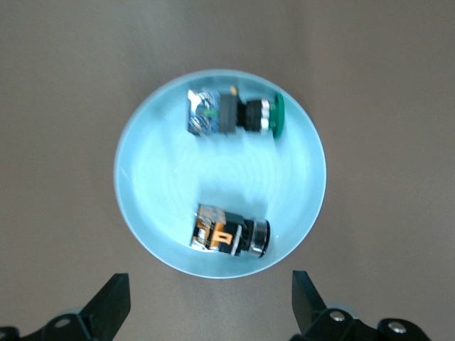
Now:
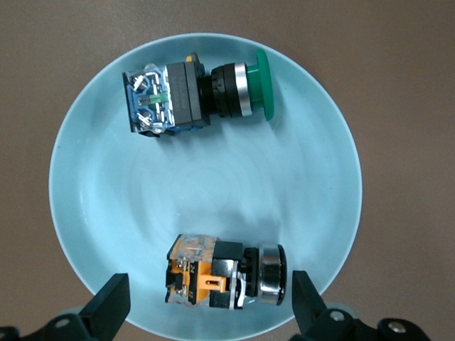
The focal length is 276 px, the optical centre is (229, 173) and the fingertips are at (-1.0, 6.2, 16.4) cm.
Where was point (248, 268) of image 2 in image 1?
[246, 231]
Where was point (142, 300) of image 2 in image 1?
[165, 244]
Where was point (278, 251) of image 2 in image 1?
[266, 224]
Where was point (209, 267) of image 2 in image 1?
[222, 227]
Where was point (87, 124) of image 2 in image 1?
[148, 117]
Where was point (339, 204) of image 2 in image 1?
[307, 201]
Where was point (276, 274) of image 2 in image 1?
[263, 238]
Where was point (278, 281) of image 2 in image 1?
[263, 243]
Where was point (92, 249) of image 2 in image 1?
[134, 203]
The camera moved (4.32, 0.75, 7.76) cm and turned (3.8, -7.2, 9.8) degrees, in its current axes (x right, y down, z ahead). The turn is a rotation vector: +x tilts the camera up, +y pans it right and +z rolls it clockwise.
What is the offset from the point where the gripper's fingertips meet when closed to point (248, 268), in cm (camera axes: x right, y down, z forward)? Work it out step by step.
Same point in image 1: (246, 231)
Lens distortion: small
Corrected for the turn = (246, 231) rotated by (-3.8, 7.2, -9.8) degrees = (293, 245)
Disparity in x = 293 - 248 = 45 px
Pixels from centre = 293 - 229 = 64 px
Depth = (focal length * move right - pixels from centre * move ahead) / disparity = (276 * 4.32 - 64 * 7.76) / 45 = (1192.32 - 496.64) / 45 = 695.68 / 45 = 15.5 cm
Right of the camera = (x - centre x) * depth / focal length = (248 - 229) * 15.5 / 276 = 1.1 cm
Down from the camera = (y - centre y) * depth / focal length = (268 - 173) * 15.5 / 276 = 5.3 cm
From the fingertips = (right, down, depth) - fingertips = (1.1, 5.3, 15.5) - (-1.0, 6.2, 16.4) = (2.1, -0.9, -0.9) cm
Is that point where the fingertips would close? maybe
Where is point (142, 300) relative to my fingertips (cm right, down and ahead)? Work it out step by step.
Same point in image 1: (165, 244)
Lens distortion: small
Corrected for the turn = (165, 244) rotated by (-3.8, 7.2, -9.8) degrees = (214, 269)
Disparity in x = 214 - 142 = 72 px
Pixels from centre = 214 - 229 = -15 px
Depth = (focal length * move right - pixels from centre * move ahead) / disparity = (276 * 4.32 - (-15) * 7.76) / 72 = (1192.32 - (-116.4)) / 72 = 1308.72 / 72 = 18.2 cm
Right of the camera = (x - centre x) * depth / focal length = (142 - 229) * 18.2 / 276 = -5.7 cm
Down from the camera = (y - centre y) * depth / focal length = (300 - 173) * 18.2 / 276 = 8.4 cm
From the fingertips = (right, down, depth) - fingertips = (-5.7, 8.4, 18.2) - (-1.0, 6.2, 16.4) = (-4.7, 2.2, 1.8) cm
Is that point where the fingertips would close? no
